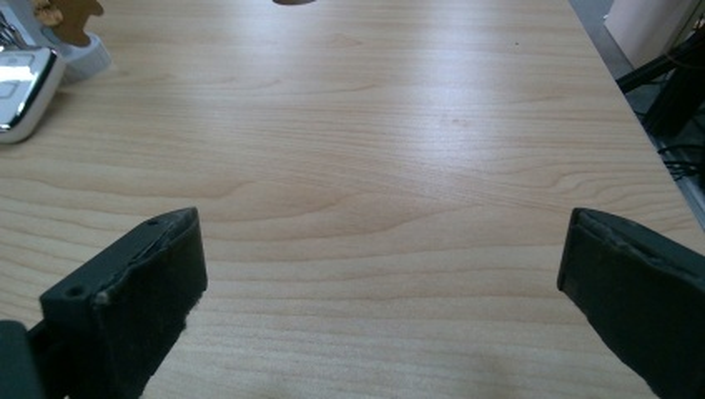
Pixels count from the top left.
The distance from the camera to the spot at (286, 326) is 128mm.
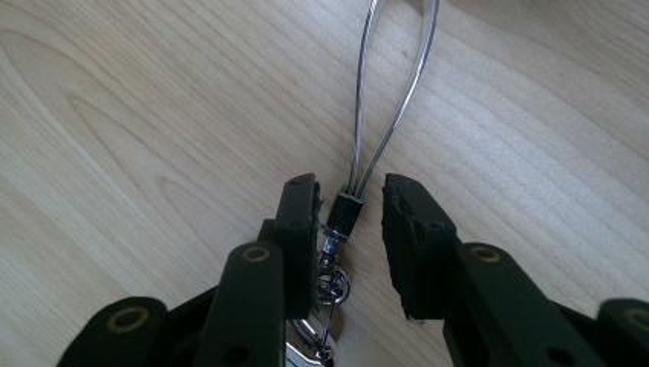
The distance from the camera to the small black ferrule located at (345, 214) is 91mm.
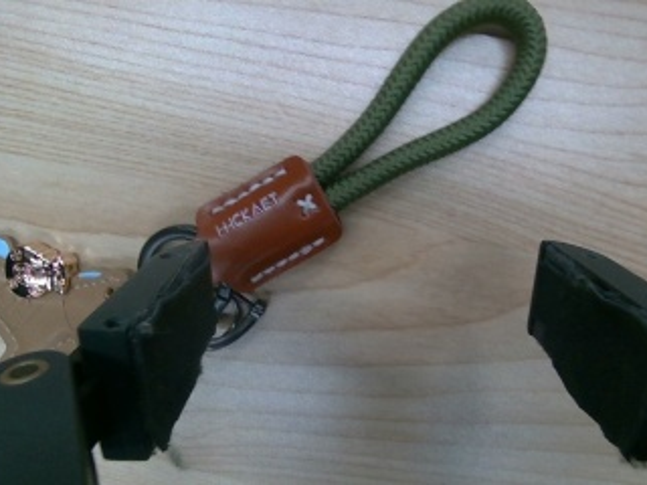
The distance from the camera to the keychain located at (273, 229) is 111mm.
